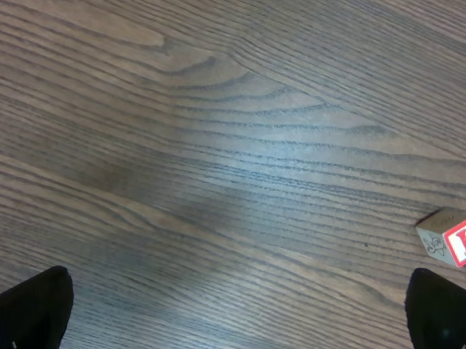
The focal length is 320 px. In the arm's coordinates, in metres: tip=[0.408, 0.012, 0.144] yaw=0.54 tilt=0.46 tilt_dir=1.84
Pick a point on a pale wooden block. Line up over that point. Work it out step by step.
Pale wooden block: at (449, 230)
Where the gripper would land: (206, 214)
Offset right in the picture ≈ 0.177 m
Offset up in the picture ≈ -0.010 m
Picture right, in the arm's axes = (cos(yaw), sin(yaw)) = (cos(0.54), sin(0.54)) = (0.858, 0.514)
Picture up, in the arm's axes = (-sin(yaw), cos(yaw)) = (-0.514, 0.858)
Move = offset right × picture right + offset up × picture up = 0.177 × (0.858, 0.514) + (-0.010) × (-0.514, 0.858) = (0.157, 0.082) m
Target = tip + move = (0.408, 0.012) + (0.157, 0.082) = (0.565, 0.094) m
Distance to move = √(0.157² + 0.082²) = 0.177 m
Lined up before moving (within 0.02 m)? 0.177 ≥ 0.02, so no
